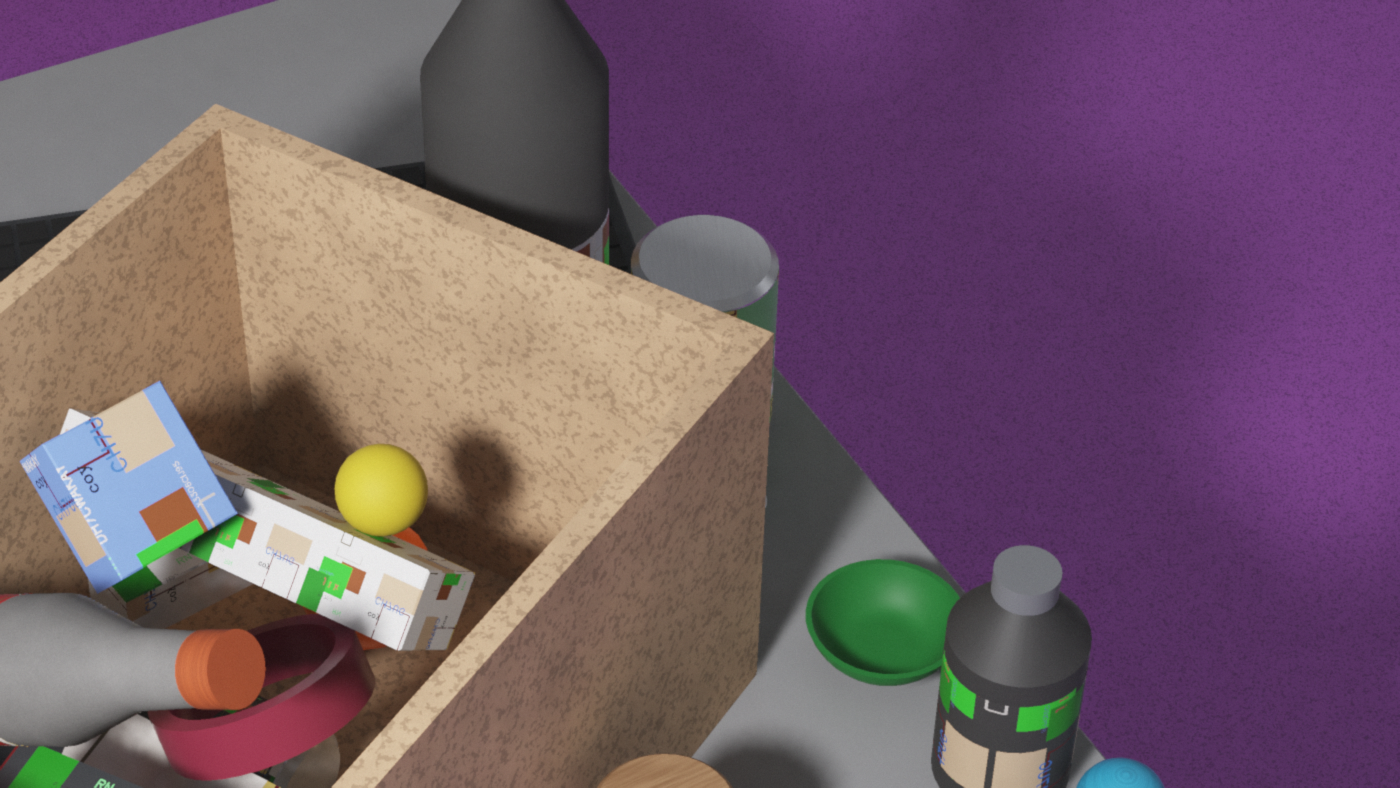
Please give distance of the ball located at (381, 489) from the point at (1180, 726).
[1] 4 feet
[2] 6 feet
[1] 4 feet
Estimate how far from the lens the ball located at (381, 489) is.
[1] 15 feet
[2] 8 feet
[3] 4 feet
[3] 4 feet
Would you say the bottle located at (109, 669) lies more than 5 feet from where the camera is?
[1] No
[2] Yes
[1] No
